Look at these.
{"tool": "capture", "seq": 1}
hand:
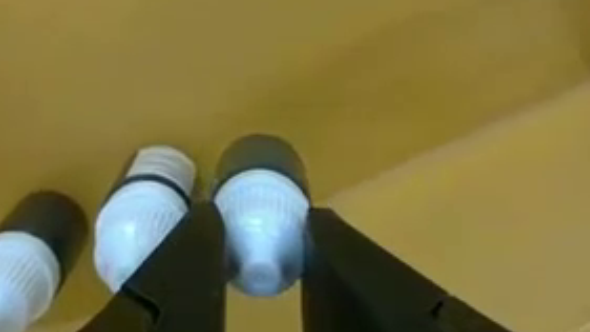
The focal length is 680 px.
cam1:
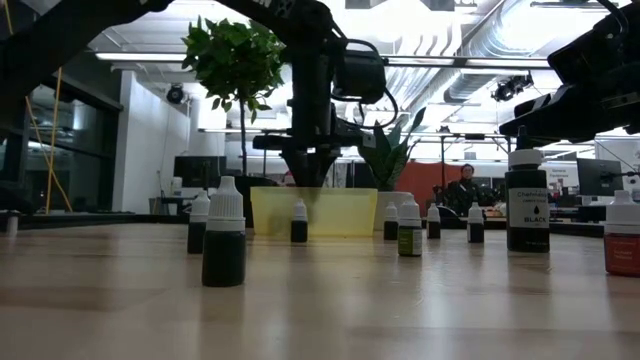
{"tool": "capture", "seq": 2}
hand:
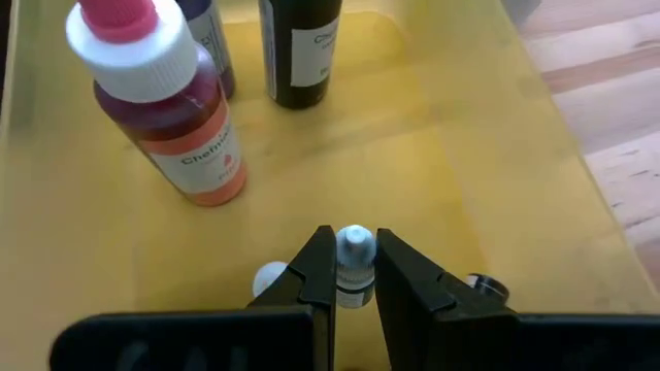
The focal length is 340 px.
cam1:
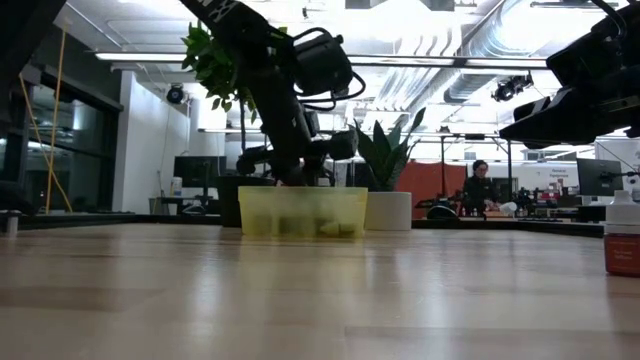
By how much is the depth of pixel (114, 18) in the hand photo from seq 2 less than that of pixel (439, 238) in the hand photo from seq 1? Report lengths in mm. 92 mm
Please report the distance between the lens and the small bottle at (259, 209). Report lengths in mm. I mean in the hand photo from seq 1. ~102 mm
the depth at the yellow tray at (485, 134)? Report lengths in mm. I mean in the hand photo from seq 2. ~198 mm
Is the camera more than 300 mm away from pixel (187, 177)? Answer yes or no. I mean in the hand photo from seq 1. No
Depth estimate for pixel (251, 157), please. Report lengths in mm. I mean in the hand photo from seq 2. ~175 mm
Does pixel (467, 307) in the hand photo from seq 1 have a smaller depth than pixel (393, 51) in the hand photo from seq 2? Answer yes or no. Yes
